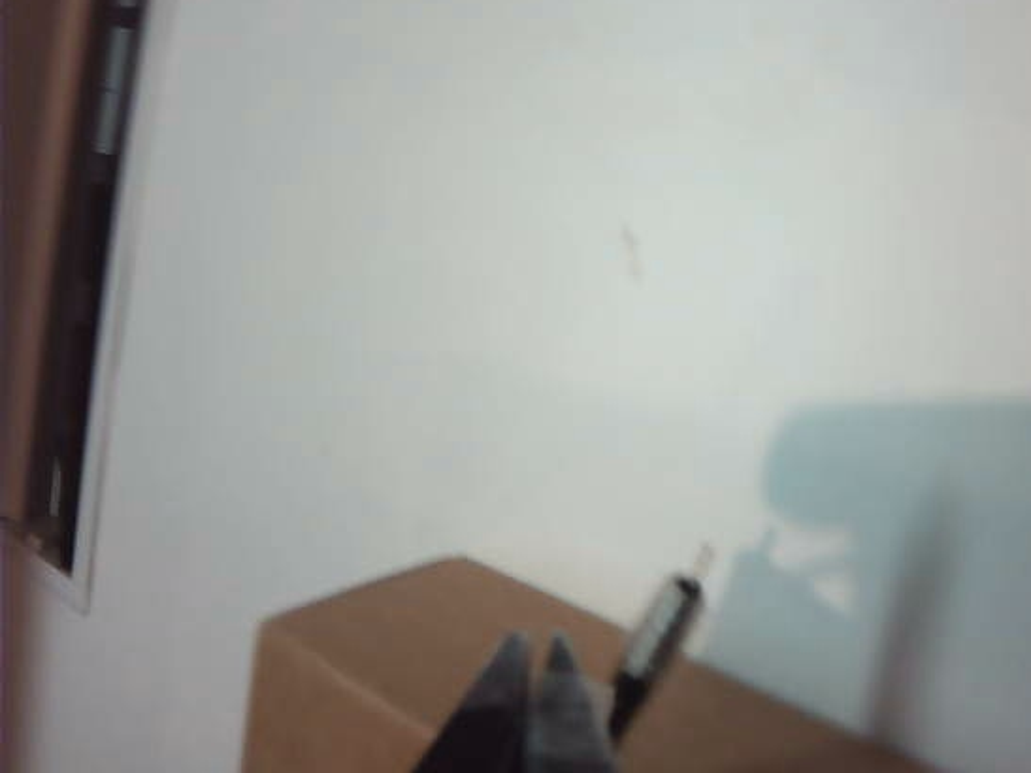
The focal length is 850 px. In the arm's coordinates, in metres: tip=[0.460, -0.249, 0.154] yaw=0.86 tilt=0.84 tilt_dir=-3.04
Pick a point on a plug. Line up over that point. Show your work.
Plug: pixel (660, 632)
Going straight down, the gripper lands at: (910, 523)
Offset right in the image ≈ -0.019 m
Offset up in the image ≈ -0.012 m
Image right, in the arm's axes = (cos(yaw), sin(yaw)) = (cos(0.86), sin(0.86)) = (0.652, 0.758)
Image up, in the arm's axes = (-sin(yaw), cos(yaw)) = (-0.758, 0.652)
Move = offset right × image right + offset up × image up = -0.019 × (0.652, 0.758) + (-0.012) × (-0.758, 0.652) = (-0.003, -0.022) m
New position = tip + move = (0.460, -0.249) + (-0.003, -0.022) = (0.457, -0.271) m
Length of the move = √((-0.003)² + (-0.022)²) = 0.022 m
Already lined up (within 0.02 m)? 0.022 ≥ 0.02, so no
